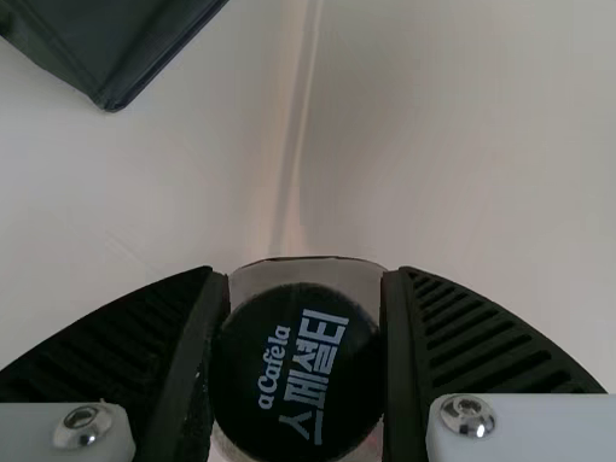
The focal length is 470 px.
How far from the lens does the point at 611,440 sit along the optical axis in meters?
0.062

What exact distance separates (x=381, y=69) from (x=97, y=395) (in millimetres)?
293

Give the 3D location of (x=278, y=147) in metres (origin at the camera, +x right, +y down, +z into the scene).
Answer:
(-0.019, -0.055, 0.313)

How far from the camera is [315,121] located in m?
0.316

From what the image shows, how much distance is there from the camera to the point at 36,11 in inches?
10.50

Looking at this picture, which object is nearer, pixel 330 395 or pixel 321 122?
pixel 330 395

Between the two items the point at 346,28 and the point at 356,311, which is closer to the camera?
the point at 356,311

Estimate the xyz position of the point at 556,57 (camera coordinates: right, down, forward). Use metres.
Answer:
(0.171, -0.120, 0.313)

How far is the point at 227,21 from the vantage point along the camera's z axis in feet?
1.139

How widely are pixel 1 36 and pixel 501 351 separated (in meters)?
0.413

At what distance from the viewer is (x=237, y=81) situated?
33.1 cm

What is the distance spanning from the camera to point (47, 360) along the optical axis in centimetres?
8.8

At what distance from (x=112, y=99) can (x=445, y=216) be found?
0.234 meters

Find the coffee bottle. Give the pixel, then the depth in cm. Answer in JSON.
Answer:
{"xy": [296, 376], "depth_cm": 10.0}

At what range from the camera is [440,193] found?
29.2cm

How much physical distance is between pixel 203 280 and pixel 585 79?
306 mm

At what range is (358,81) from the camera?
32.2 centimetres

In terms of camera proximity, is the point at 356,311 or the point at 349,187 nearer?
the point at 356,311
